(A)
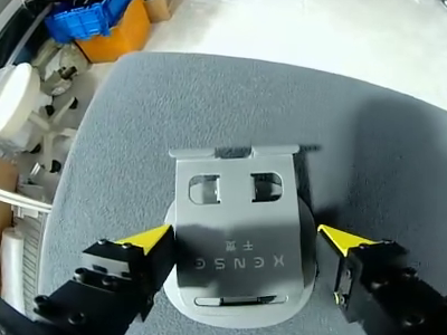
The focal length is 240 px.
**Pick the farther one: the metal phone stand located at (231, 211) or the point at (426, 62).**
The point at (426, 62).

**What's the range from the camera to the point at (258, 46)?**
Around 106.0 centimetres.

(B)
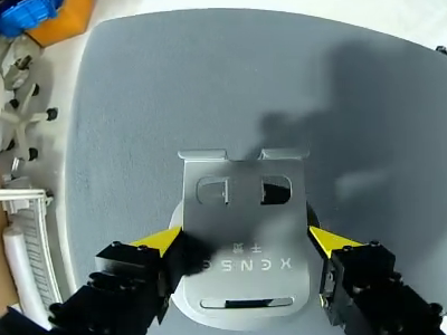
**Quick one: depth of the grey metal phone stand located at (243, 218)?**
Around 11.1 centimetres.

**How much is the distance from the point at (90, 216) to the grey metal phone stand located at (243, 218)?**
Around 15.9 centimetres.

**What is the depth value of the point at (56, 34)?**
Around 87.6 centimetres.

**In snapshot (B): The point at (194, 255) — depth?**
Around 10.8 centimetres.

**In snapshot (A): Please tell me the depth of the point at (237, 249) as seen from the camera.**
Around 10.0 centimetres.

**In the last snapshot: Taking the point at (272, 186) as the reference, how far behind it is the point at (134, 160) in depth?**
Around 8.3 centimetres.

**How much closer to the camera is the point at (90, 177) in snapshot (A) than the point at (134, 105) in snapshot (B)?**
6.7 centimetres.

